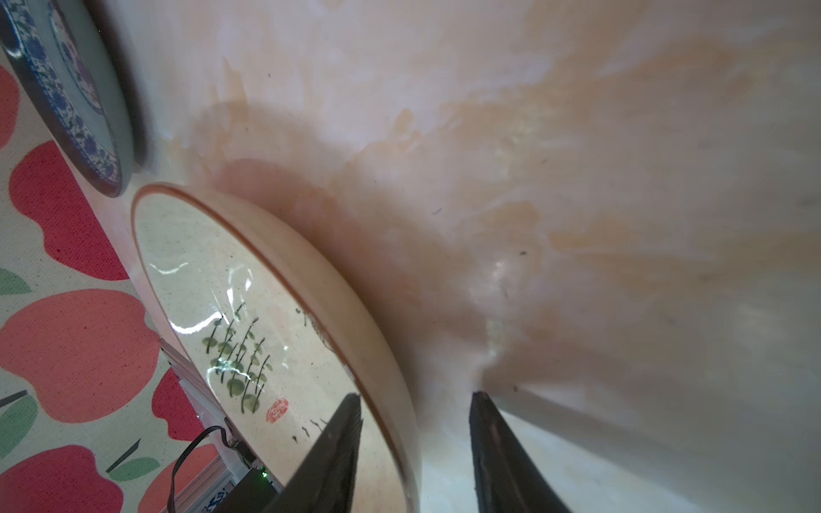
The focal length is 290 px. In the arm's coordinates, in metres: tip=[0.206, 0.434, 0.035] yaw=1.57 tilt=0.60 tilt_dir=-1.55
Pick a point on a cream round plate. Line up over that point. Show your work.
Cream round plate: pixel (283, 343)
Where the gripper would land: (437, 370)
Offset right in the image ≈ -0.099 m
Offset up in the image ≈ -0.038 m (measured parallel to the ground, though from here the point appears above the landing spot)
Image right, in the arm's axes = (cos(yaw), sin(yaw)) = (cos(1.57), sin(1.57)) = (0.001, 1.000)
Image up, in the arm's axes = (-sin(yaw), cos(yaw)) = (-1.000, 0.001)
Move = offset right · image right + offset up · image up = -0.099 · (0.001, 1.000) + (-0.038) · (-1.000, 0.001) = (0.038, -0.099) m
Target = tip + move = (0.206, 0.434) + (0.038, -0.099) = (0.244, 0.335) m
Length of the move = √(0.038² + (-0.099)²) = 0.106 m
Lined up to begin with (within 0.02 m)? 0.106 ≥ 0.02, so no
